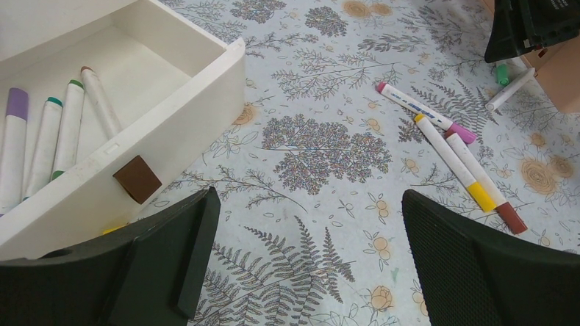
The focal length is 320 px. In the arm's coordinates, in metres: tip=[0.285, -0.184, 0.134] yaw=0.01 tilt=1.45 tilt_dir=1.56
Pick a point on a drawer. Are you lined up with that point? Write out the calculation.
Drawer: pixel (170, 70)
Spot straight below the gripper: (279, 259)
Offset right in the picture ~ -0.123 m
Offset up in the picture ~ 0.175 m
Picture right, in the arm's axes = (cos(yaw), sin(yaw)) = (cos(0.01), sin(0.01)) = (1.000, 0.010)
Picture up, in the arm's axes = (-sin(yaw), cos(yaw)) = (-0.010, 1.000)
Move = offset right * picture right + offset up * picture up = -0.123 * (1.000, 0.010) + 0.175 * (-0.010, 1.000) = (-0.125, 0.174) m
Target = tip + move = (0.285, -0.184) + (-0.125, 0.174) = (0.160, -0.010) m
Distance to move = sqrt((-0.125)**2 + 0.174**2) = 0.214 m
Lined up (within 0.02 m)? 0.214 >= 0.02, so no
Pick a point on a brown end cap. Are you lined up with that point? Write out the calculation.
Brown end cap: pixel (505, 210)
Spot straight below the gripper: (279, 259)
Offset right in the picture ~ 0.218 m
Offset up in the picture ~ 0.056 m
Picture right, in the arm's axes = (cos(yaw), sin(yaw)) = (cos(0.01), sin(0.01)) = (1.000, 0.010)
Picture up, in the arm's axes = (-sin(yaw), cos(yaw)) = (-0.010, 1.000)
Move = offset right * picture right + offset up * picture up = 0.218 * (1.000, 0.010) + 0.056 * (-0.010, 1.000) = (0.217, 0.058) m
Target = tip + move = (0.285, -0.184) + (0.217, 0.058) = (0.502, -0.126) m
Distance to move = sqrt(0.217**2 + 0.058**2) = 0.225 m
Lined up (within 0.02 m)? 0.225 >= 0.02, so no
